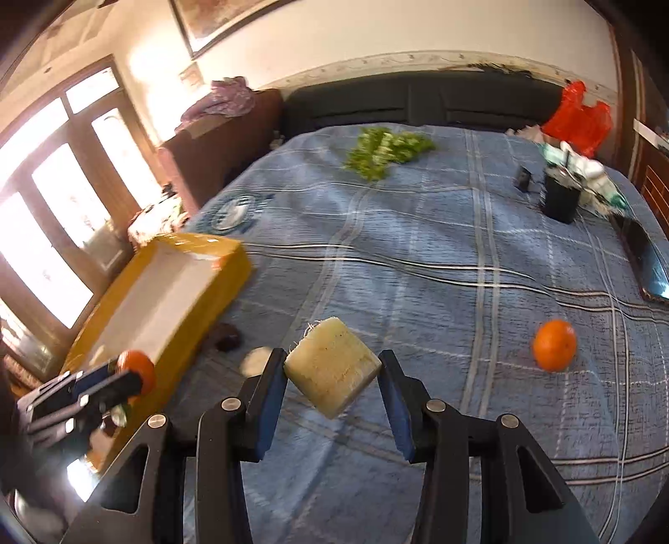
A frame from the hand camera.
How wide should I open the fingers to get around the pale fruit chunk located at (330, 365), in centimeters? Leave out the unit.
3.3
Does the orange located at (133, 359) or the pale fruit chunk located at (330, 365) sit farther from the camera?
orange
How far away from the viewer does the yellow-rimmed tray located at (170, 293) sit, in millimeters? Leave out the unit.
311
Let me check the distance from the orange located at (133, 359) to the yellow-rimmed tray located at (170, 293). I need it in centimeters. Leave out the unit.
18.7
